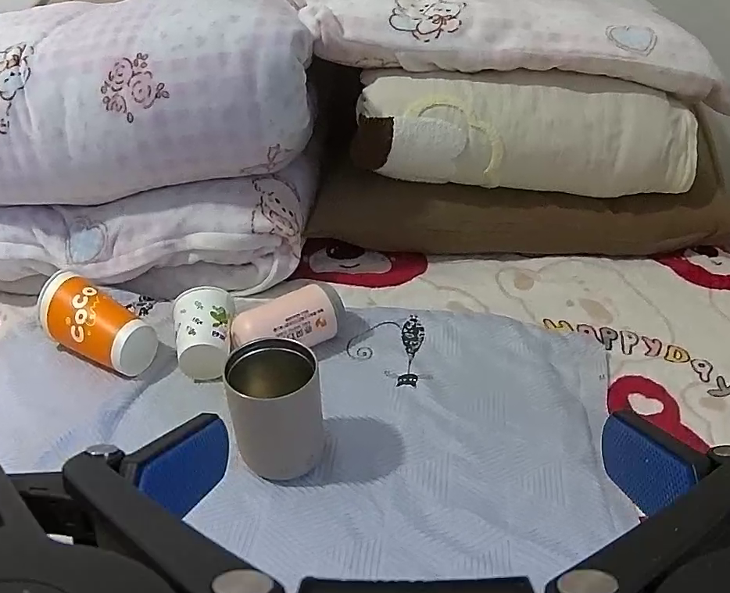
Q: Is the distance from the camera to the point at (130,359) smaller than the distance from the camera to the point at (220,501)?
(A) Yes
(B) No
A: B
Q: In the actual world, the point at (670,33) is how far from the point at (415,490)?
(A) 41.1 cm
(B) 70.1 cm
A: B
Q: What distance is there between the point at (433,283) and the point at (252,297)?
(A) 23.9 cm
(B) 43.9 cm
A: A
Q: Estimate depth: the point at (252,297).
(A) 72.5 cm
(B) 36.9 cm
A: A
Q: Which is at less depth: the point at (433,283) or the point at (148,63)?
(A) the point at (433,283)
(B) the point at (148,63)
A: B
